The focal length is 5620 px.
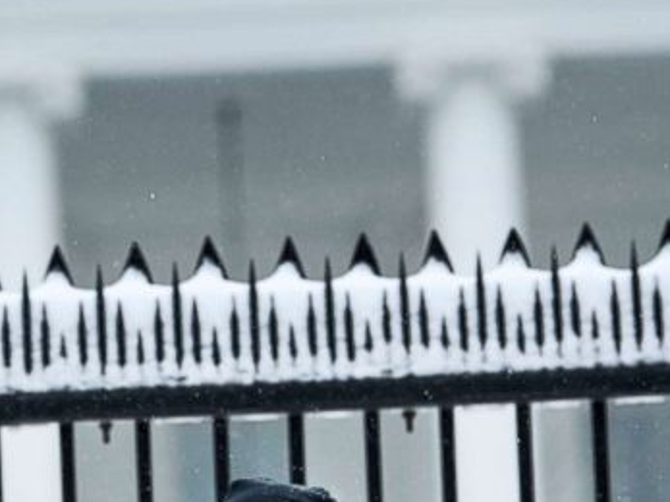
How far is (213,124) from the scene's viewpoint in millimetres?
46446

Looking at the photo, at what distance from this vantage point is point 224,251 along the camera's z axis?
50.6 metres

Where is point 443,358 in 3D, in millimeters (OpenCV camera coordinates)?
(188, 186, 9752)

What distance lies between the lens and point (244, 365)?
31.9 feet

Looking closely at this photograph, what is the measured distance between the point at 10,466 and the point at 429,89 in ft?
16.0

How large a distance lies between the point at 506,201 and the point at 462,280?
30.6 meters

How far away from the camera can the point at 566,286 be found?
9.86 metres

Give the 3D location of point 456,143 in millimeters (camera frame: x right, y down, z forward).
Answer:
(871, -767, 40247)

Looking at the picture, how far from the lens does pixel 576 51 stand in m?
40.8

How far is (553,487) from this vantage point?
161 ft

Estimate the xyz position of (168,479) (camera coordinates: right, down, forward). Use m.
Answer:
(-1.50, 2.07, 50.87)

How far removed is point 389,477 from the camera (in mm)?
49551

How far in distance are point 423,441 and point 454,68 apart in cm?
787

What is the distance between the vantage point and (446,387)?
974 cm

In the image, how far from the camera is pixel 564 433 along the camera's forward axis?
163 feet
